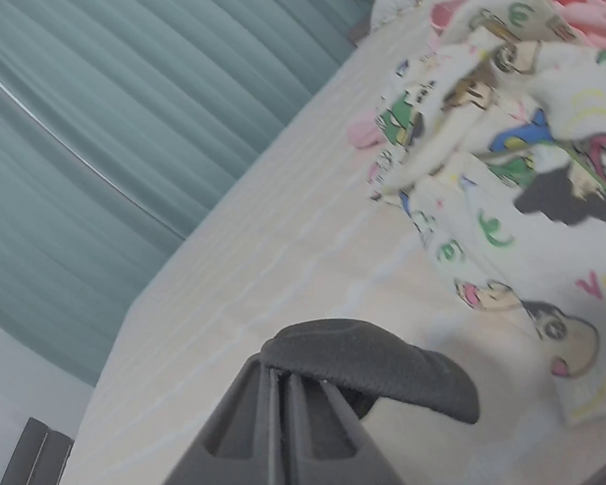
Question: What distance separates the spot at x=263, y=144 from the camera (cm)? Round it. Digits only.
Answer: 129

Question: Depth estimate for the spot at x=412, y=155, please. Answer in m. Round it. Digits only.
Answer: 0.18

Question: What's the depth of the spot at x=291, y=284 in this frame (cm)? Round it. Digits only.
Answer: 31

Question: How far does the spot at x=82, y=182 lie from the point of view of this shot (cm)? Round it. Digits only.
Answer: 113

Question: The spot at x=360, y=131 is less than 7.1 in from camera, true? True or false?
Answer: False

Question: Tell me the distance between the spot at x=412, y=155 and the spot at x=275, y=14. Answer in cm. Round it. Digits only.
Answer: 132

